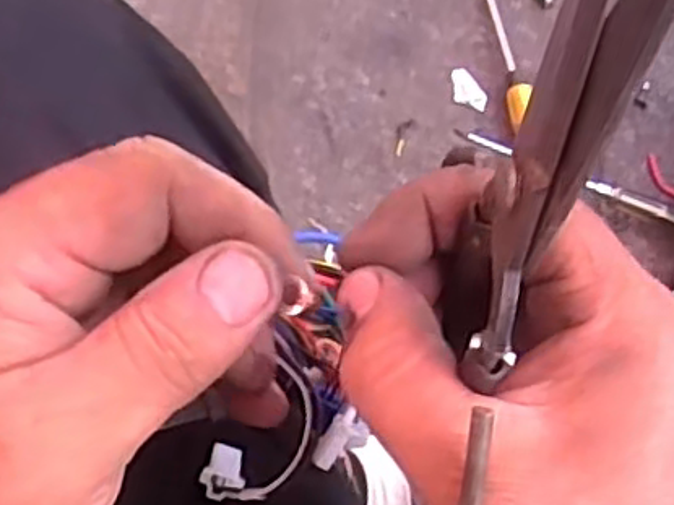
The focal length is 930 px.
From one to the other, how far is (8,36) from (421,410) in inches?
8.17

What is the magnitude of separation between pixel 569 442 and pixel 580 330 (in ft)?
0.09

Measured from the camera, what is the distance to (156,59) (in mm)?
379

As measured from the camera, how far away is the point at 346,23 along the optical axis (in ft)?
2.84

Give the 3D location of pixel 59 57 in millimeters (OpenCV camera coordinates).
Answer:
(-90, -63, 351)

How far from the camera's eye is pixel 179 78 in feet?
1.26

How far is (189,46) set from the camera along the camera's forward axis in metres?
0.87

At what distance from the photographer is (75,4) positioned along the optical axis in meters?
0.36

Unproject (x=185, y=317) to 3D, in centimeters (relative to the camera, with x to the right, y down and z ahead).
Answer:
(-3.3, 1.6, 22.3)

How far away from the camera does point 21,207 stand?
0.23 metres

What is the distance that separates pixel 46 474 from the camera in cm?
20.7

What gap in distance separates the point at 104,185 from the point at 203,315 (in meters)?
0.04

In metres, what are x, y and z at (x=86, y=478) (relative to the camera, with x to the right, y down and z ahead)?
(-0.054, 0.051, 0.214)

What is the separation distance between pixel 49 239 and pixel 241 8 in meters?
0.69

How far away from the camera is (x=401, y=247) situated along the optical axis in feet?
0.77

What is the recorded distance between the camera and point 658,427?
8.25 inches

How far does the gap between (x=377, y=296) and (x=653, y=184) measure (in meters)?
0.63
